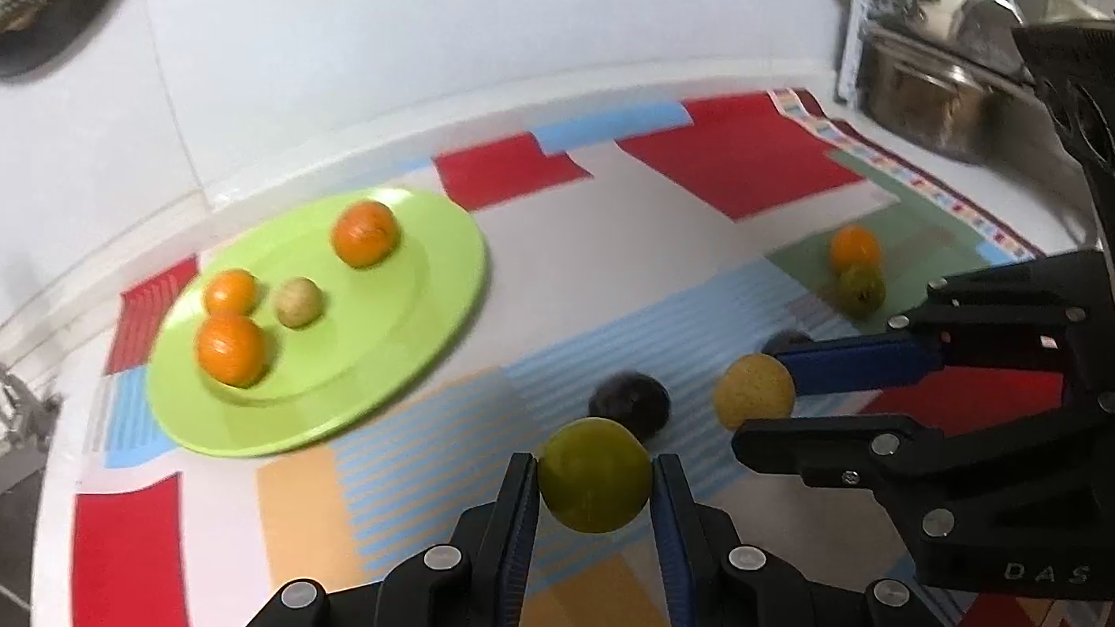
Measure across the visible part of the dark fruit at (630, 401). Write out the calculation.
Real size ≈ 2.9 cm
Endpoints: (599, 385), (668, 420)
Size in pixels = sqrt((668 - 599)^2 + (420 - 385)^2) = 77 px
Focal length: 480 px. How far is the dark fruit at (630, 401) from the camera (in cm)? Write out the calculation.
Distance = focal length * real size / size in pixels = 480 * 2.9 / 77 = 18.1 cm
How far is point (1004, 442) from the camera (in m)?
0.076
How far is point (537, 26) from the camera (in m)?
0.331
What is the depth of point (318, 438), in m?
0.185
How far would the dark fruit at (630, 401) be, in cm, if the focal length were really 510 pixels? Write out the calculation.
Distance = focal length * real size / size in pixels = 510 * 2.9 / 77 = 19.2 cm
